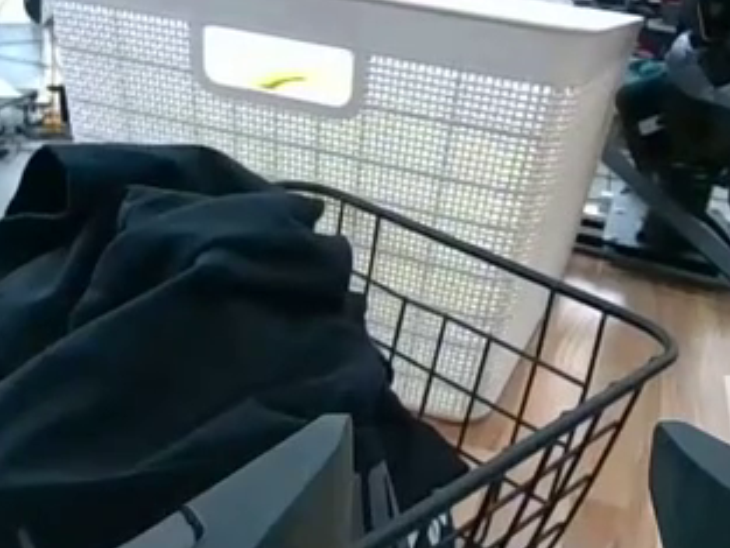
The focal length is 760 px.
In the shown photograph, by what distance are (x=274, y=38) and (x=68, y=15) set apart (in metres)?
0.125

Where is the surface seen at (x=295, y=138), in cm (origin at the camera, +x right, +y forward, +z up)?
(-3.5, 40.7, 7.0)

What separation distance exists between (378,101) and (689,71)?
0.835 ft

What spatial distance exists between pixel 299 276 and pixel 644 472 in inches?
8.88

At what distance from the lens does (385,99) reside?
37.6 centimetres

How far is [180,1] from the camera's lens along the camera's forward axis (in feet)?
1.327

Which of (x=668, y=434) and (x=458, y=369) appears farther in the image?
(x=458, y=369)

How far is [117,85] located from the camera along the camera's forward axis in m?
0.441

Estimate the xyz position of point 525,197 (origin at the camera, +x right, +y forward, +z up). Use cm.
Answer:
(8.1, 37.5, 3.8)

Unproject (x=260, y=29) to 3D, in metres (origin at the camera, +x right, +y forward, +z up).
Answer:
(-0.050, 0.390, 0.120)

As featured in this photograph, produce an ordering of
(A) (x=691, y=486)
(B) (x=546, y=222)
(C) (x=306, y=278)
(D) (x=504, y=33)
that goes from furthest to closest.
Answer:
(B) (x=546, y=222) → (D) (x=504, y=33) → (C) (x=306, y=278) → (A) (x=691, y=486)

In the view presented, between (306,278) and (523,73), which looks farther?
(523,73)

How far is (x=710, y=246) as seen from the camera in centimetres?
62.2

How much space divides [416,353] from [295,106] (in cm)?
14.9

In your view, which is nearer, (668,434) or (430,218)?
(668,434)

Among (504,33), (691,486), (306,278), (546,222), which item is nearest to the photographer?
(691,486)

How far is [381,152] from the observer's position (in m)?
0.389

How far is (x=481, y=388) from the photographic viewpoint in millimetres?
422

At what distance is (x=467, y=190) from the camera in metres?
0.378

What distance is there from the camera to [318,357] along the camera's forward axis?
25.0cm

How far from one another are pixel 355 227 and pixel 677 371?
0.234 meters

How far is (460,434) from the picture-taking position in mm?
393

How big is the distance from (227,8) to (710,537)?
1.204 ft
